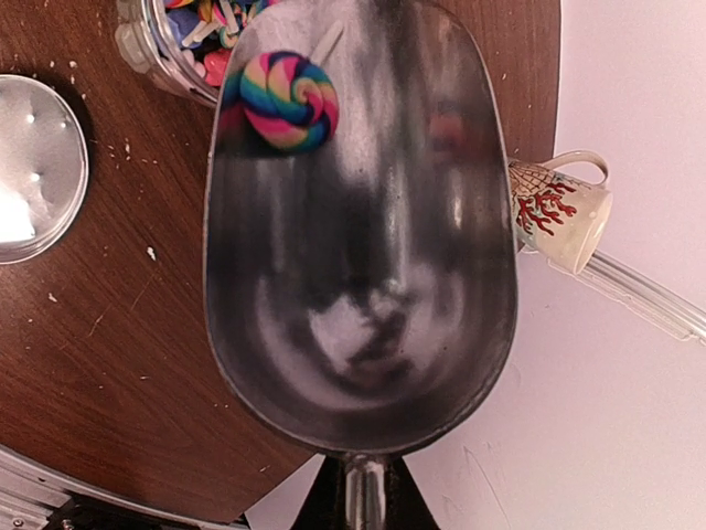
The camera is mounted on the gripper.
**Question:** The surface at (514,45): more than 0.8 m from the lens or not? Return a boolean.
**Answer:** False

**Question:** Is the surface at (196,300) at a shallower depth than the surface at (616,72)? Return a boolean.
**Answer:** True

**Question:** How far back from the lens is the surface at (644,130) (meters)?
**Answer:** 0.389 m

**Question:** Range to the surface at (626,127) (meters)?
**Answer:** 0.411 m

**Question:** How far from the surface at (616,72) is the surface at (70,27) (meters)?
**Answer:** 0.557 m

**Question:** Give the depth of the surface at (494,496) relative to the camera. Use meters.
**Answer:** 0.412 m

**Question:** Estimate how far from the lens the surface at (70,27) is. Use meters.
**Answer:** 0.107 m

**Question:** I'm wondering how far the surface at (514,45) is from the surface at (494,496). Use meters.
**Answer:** 0.548 m

